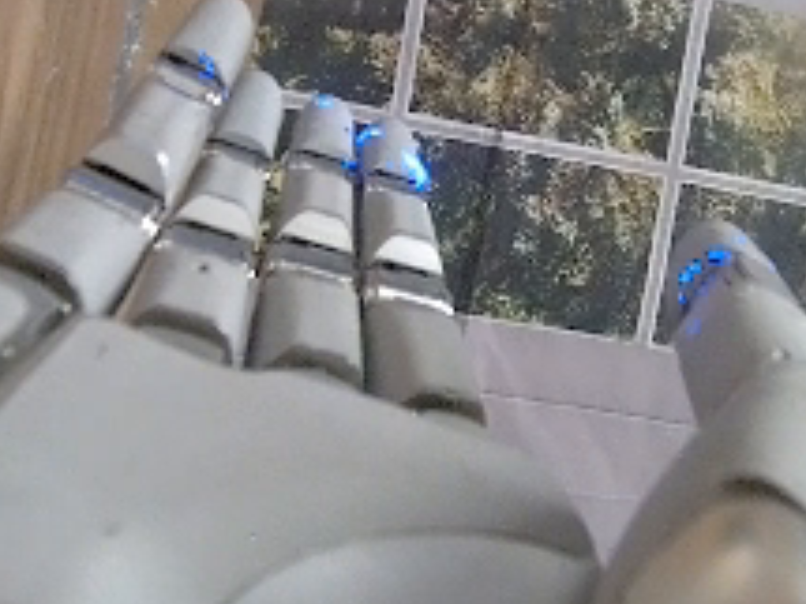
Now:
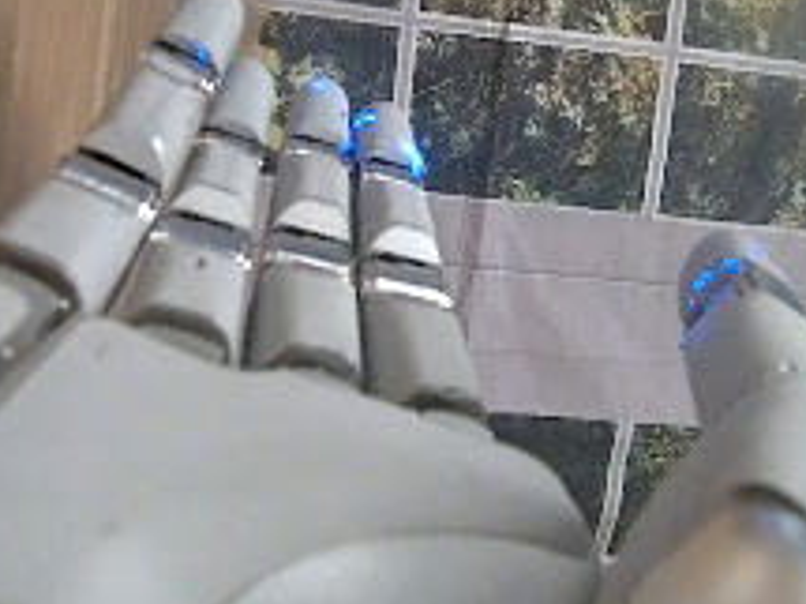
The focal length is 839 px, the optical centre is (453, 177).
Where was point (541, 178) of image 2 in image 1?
[529, 296]
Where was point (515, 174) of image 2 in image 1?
[501, 290]
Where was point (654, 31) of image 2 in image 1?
[655, 148]
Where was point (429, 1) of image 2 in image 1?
[419, 103]
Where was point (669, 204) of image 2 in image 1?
[664, 331]
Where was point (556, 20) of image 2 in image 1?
[553, 130]
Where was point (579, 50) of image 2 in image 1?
[575, 163]
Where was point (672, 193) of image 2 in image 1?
[669, 320]
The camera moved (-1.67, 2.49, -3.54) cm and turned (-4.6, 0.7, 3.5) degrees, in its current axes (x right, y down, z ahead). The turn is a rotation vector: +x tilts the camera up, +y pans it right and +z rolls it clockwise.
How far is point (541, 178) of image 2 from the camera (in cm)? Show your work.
Match in image 1: (529, 296)
Lens distortion: small, but non-square pixels can throw off triangulation
Depth by eye ≈ 62.2 cm
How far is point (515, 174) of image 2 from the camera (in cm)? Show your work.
Match in image 1: (501, 290)
Lens distortion: small, but non-square pixels can throw off triangulation
Depth by eye ≈ 61.9 cm
